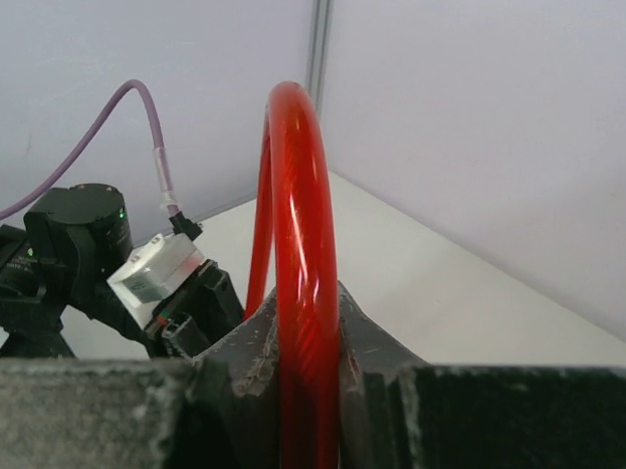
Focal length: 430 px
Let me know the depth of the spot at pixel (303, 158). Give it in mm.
95mm
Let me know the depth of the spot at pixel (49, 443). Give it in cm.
3.1cm
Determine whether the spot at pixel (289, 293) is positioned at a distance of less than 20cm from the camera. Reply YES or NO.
YES
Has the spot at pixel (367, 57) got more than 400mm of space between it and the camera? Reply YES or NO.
YES
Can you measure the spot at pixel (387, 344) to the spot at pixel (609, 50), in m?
0.739m
